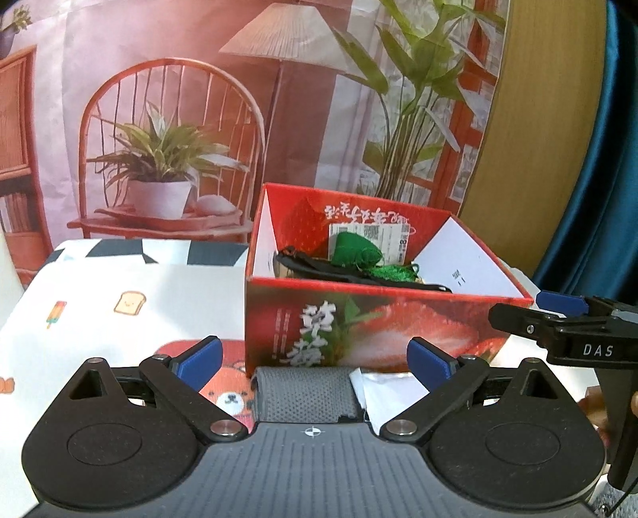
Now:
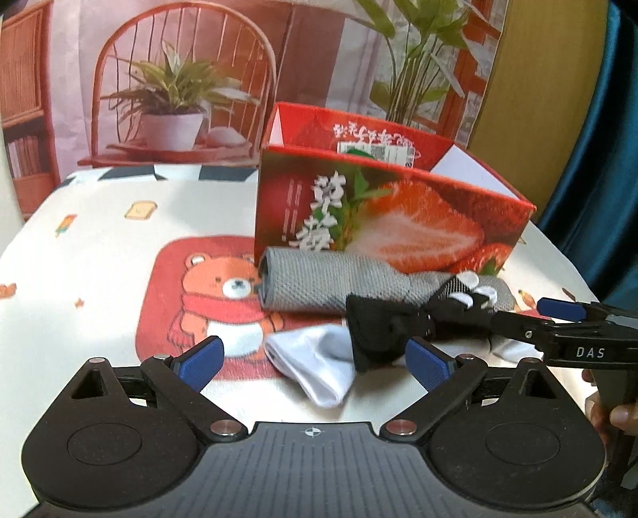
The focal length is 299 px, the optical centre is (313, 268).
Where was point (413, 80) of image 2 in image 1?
[408, 139]
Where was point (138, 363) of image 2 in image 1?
hidden
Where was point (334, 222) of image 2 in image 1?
[324, 343]
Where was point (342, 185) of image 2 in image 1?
[332, 312]
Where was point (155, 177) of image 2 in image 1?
[144, 259]
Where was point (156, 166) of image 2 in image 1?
[145, 242]
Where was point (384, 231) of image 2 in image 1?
[376, 346]
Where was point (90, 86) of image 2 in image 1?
[75, 146]
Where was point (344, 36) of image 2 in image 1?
[336, 95]
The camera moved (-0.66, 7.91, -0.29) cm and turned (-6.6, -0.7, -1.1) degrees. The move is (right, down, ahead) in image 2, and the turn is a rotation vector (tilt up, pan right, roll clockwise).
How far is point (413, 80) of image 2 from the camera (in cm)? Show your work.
Same point in image 1: (408, 139)
Lens distortion: too large to triangulate
Depth by eye ≈ 54.2 cm
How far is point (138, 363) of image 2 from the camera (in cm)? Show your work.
Same point in image 1: hidden, so can't triangulate
Depth by eye ≈ 19.6 cm
